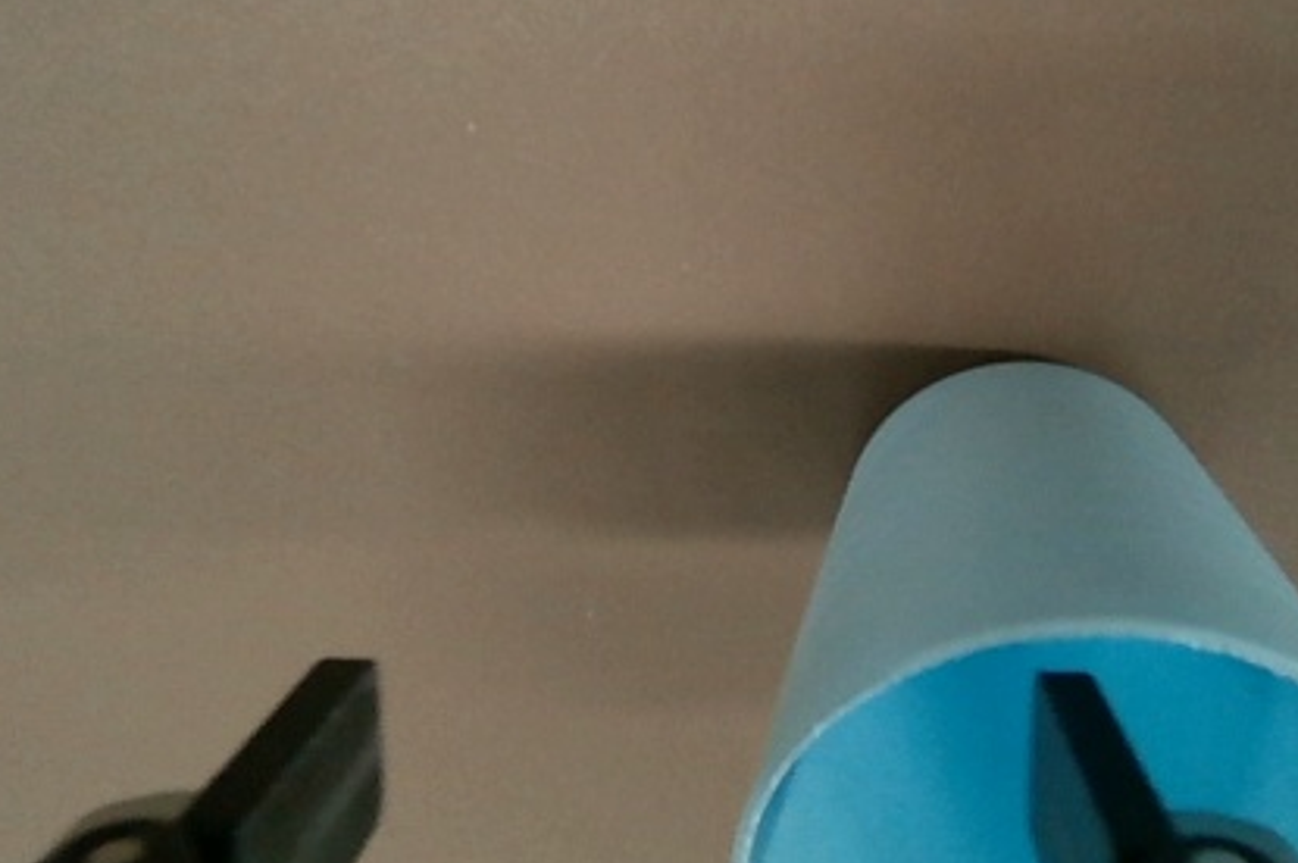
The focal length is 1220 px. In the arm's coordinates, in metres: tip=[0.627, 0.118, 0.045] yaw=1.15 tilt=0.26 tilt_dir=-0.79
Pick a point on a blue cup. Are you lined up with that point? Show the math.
Blue cup: pixel (1033, 526)
Going straight down, the gripper lands at: (749, 541)
Gap right in the image ≈ 0.040 m
Gap up in the image ≈ 0.042 m
Image right, in the arm's axes = (cos(yaw), sin(yaw)) = (cos(1.15), sin(1.15)) = (0.408, 0.913)
Image up, in the arm's axes = (-sin(yaw), cos(yaw)) = (-0.913, 0.408)
Move = gap right · image right + gap up · image up = 0.040 · (0.408, 0.913) + 0.042 · (-0.913, 0.408) = (-0.022, 0.054) m
New position = tip + move = (0.627, 0.118) + (-0.022, 0.054) = (0.605, 0.172) m
Length of the move = √((-0.022)² + 0.054²) = 0.058 m
Lined up (within 0.02 m)? 0.058 ≥ 0.02, so no
